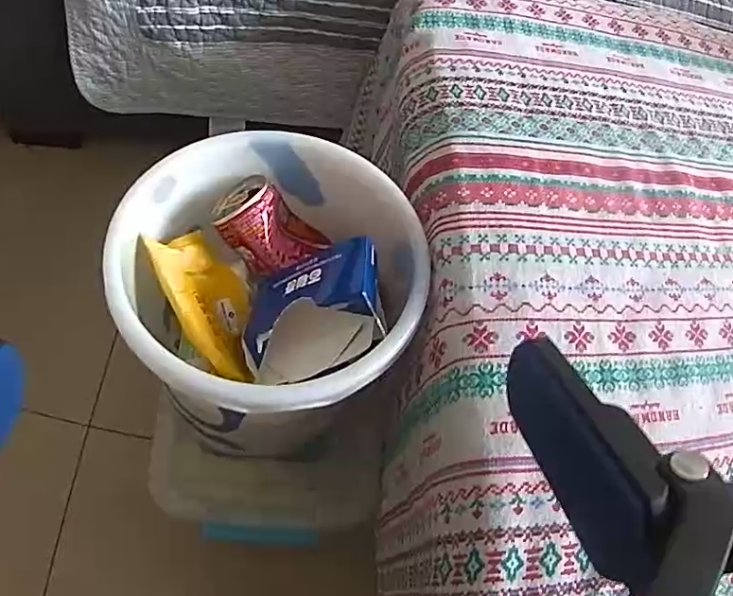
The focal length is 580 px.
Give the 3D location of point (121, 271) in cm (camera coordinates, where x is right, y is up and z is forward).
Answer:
(-13.4, 1.2, 30.0)

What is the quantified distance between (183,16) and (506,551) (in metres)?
0.537

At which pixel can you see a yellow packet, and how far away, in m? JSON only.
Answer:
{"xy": [199, 296], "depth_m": 0.354}

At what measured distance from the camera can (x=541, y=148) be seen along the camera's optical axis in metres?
0.374

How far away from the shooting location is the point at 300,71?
0.581 metres

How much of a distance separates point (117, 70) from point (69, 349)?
1.051 feet

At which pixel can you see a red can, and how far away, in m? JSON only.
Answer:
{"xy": [255, 225], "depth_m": 0.359}

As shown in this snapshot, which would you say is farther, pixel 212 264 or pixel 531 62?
pixel 531 62

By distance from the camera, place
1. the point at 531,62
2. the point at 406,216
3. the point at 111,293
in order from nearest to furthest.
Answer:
the point at 111,293 → the point at 406,216 → the point at 531,62

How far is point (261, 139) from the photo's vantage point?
365 millimetres

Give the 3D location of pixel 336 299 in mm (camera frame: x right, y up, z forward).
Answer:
(-17, -1, 324)

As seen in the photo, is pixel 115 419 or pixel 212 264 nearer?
pixel 212 264

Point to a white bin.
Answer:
[137,306]

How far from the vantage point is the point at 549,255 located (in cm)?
32.7

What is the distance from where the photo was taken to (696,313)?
31.8 cm

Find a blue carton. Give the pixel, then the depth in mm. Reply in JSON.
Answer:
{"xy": [317, 291], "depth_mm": 333}

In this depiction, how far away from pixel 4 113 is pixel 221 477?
0.605 meters

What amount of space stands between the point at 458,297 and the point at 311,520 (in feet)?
0.719

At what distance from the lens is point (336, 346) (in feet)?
1.050

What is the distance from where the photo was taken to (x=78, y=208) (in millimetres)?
686

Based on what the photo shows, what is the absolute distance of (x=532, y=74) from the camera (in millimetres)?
416
